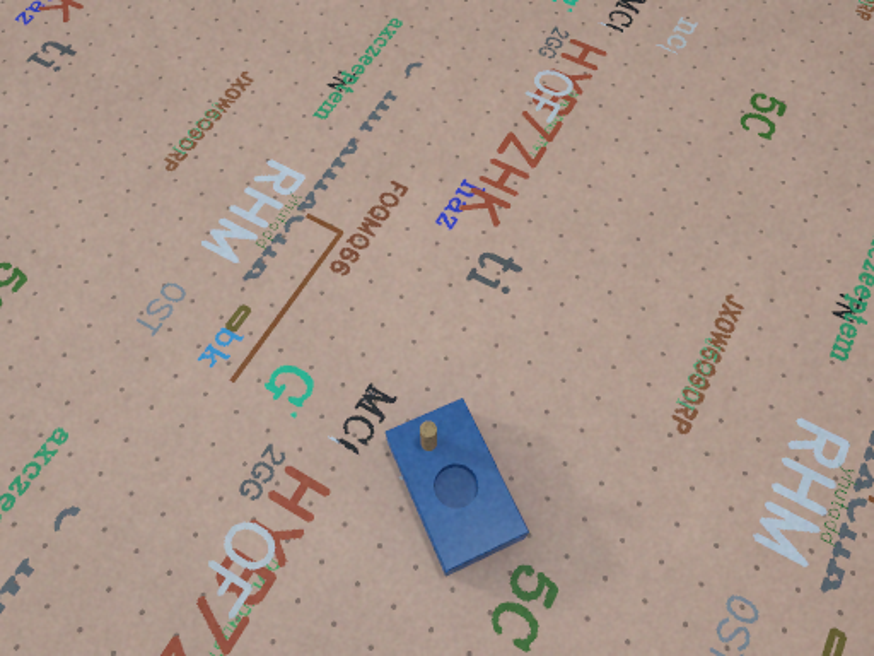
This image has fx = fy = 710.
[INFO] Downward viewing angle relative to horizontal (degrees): 65°
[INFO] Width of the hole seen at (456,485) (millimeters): 18 millimeters
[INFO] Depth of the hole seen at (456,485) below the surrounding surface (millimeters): 6 millimeters
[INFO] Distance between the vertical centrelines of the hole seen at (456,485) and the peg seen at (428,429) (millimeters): 21 millimeters
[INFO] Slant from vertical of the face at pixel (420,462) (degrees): 90°
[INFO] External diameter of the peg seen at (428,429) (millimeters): 7 millimeters
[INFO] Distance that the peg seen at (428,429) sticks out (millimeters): 20 millimeters
